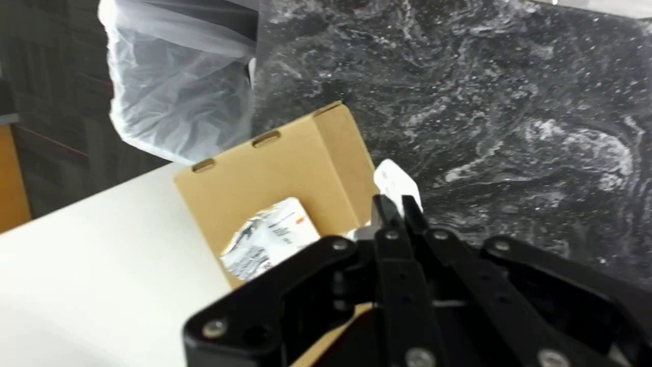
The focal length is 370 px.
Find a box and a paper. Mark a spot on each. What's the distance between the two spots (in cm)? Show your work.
Box: at (304, 162), depth ≈ 37.0 cm
Paper: at (275, 235), depth ≈ 39.0 cm
Difference in the image plane ≈ 8.1 cm
Depth difference = 39.0 - 37.0 = 2.0 cm
Distance = sqrt(difference in the image plane^2 + depth difference^2) = sqrt(8.1^2 + 2.0^2) = 8.3 cm
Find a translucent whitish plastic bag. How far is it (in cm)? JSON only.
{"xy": [180, 56], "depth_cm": 85.7}
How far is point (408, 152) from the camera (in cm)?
40.8
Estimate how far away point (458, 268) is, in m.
0.104
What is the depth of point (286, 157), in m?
0.377
